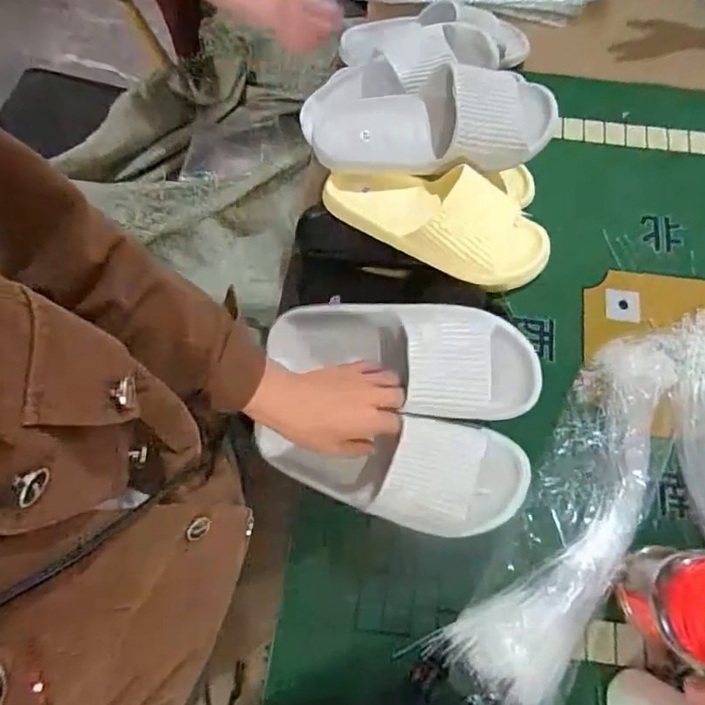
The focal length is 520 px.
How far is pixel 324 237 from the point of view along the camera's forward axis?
2.205 ft

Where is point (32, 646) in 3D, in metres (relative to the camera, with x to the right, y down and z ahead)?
(-0.139, 0.126, 0.246)

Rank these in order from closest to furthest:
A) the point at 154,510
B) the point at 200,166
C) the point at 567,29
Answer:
the point at 154,510 < the point at 567,29 < the point at 200,166

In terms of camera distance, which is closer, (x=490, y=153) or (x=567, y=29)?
(x=490, y=153)

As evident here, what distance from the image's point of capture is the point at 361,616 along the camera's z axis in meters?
0.59

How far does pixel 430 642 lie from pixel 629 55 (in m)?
0.94

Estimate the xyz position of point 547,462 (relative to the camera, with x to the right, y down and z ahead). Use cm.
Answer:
(23.0, 12.6, 60.9)

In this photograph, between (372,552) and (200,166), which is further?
(200,166)

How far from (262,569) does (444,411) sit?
10.83 inches

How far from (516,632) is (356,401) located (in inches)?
11.64

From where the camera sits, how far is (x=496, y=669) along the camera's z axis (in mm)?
536

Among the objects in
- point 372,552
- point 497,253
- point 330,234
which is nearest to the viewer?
point 497,253

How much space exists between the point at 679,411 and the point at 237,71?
39.18 inches

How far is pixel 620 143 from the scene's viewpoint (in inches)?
29.53

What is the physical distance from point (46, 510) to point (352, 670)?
1.434ft

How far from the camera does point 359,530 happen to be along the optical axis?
0.61 m

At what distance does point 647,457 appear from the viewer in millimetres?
598

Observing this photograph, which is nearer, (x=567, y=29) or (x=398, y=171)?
(x=398, y=171)

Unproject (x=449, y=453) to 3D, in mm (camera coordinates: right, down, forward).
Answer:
(103, 103, 549)

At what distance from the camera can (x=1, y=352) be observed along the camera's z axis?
0.713ft

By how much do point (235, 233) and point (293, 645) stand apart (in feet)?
1.96

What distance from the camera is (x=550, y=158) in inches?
29.53

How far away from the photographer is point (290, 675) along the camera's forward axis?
1.887 ft
